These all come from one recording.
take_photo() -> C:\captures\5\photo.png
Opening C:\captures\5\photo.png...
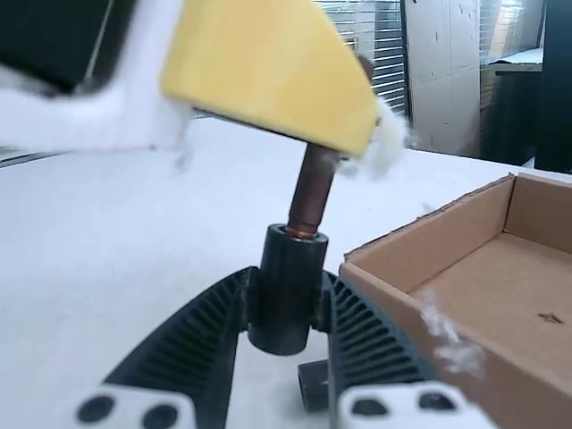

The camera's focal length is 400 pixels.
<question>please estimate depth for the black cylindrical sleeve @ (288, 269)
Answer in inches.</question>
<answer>4.4 in</answer>
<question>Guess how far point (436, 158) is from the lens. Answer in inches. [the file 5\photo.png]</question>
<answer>17.9 in</answer>
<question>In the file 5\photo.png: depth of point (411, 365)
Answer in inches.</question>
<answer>3.3 in</answer>
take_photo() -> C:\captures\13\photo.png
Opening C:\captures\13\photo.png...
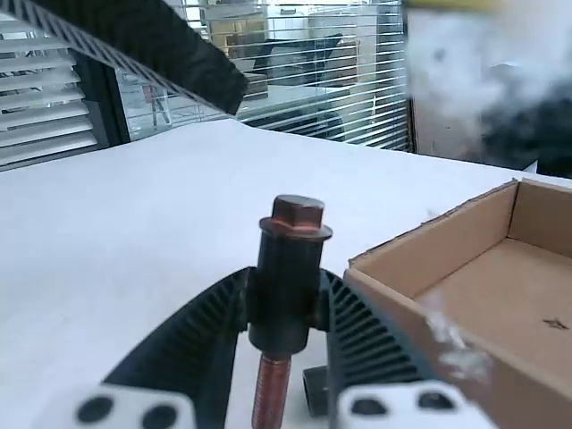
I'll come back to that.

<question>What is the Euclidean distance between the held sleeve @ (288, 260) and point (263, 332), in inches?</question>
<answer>0.9 in</answer>
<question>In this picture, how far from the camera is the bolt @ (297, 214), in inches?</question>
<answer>4.3 in</answer>
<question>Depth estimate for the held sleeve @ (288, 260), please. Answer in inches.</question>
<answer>4.3 in</answer>
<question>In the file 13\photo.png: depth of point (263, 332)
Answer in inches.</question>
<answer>4.6 in</answer>
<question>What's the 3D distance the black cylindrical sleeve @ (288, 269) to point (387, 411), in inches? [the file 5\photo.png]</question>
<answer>1.9 in</answer>
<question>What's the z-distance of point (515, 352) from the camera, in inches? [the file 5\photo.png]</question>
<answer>7.2 in</answer>
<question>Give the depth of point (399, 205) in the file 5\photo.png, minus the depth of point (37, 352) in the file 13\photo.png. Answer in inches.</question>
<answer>5.6 in</answer>
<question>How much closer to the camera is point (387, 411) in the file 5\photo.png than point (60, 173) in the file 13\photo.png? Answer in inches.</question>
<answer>16.0 in</answer>
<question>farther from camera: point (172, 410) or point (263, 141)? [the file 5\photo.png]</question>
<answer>Point (263, 141)</answer>
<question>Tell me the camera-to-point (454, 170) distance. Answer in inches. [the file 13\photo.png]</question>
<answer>16.4 in</answer>
